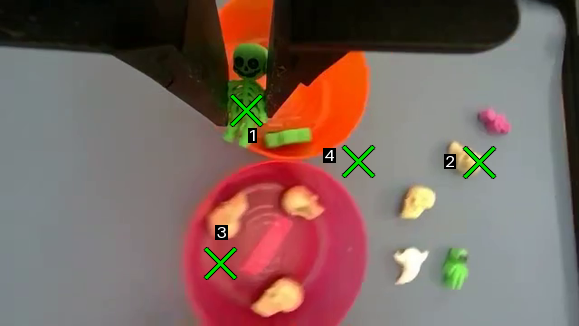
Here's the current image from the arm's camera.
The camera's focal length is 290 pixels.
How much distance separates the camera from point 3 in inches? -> 8.2 inches
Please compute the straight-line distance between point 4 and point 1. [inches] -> 6.8 inches
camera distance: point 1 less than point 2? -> yes
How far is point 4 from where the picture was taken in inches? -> 9.9 inches
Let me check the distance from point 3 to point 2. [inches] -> 9.6 inches
